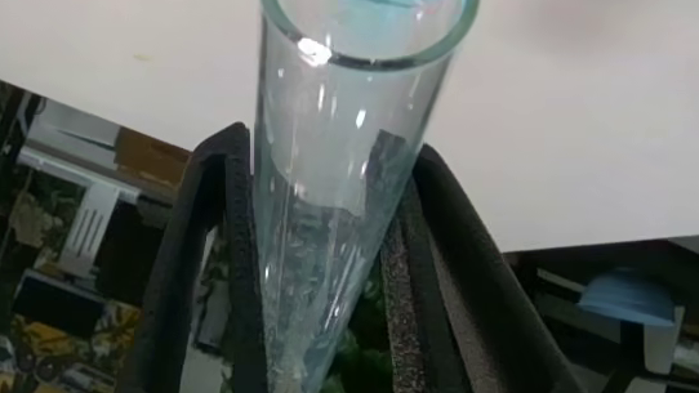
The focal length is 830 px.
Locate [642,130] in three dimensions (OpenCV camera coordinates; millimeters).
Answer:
(85, -19, 255)

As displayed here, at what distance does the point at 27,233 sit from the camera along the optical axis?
2715 mm

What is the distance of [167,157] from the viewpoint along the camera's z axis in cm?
242.3

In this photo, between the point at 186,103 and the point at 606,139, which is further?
the point at 186,103

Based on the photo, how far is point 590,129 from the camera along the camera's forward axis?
10.53 inches

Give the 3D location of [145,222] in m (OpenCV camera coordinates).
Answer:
(-0.730, 0.091, 2.894)

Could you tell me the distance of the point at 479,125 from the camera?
293mm

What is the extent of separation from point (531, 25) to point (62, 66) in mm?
261

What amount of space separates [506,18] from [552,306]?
2.077m

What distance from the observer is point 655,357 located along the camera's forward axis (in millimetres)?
2243

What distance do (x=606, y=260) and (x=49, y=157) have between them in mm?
1726

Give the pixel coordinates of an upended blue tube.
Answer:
(351, 112)

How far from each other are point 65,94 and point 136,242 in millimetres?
2508

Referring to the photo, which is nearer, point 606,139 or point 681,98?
point 681,98

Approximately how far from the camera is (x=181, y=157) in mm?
2428

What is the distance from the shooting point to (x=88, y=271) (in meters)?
2.779

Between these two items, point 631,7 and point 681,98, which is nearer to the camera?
point 631,7

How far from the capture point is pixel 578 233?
0.393 meters
